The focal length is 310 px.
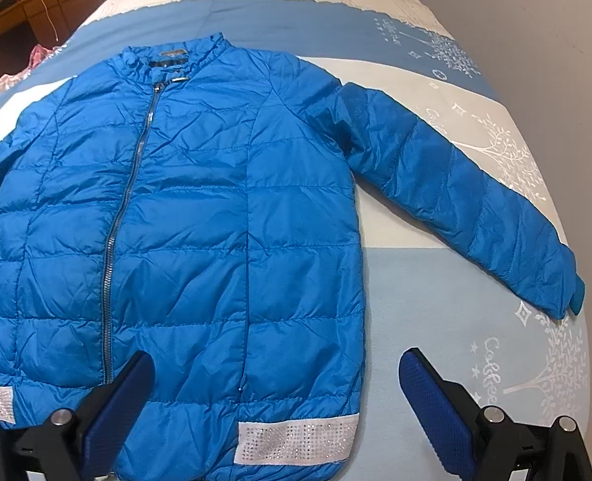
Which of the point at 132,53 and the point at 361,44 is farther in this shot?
the point at 361,44

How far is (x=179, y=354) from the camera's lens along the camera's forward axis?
9.03 inches

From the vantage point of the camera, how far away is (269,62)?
0.41m

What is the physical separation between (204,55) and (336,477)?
22.67 inches

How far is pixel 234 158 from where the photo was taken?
32.3 centimetres

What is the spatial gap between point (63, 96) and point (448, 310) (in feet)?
2.05

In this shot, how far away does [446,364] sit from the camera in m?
0.27

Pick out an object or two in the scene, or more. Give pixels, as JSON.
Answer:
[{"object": "wall", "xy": [549, 1]}]

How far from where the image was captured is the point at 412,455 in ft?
0.76

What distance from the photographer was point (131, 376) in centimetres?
8.3

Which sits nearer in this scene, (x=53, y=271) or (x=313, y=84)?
(x=53, y=271)

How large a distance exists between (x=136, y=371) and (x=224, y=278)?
0.17 meters

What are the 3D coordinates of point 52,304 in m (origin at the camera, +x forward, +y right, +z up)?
(0.222, -0.236, -0.058)

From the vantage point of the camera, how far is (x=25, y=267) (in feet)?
0.77

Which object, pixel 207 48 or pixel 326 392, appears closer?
pixel 326 392

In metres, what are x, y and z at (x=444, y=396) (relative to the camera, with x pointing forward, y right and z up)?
(0.076, 0.046, -0.046)

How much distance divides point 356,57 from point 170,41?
348 mm

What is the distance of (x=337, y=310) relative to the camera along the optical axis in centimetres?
26.2
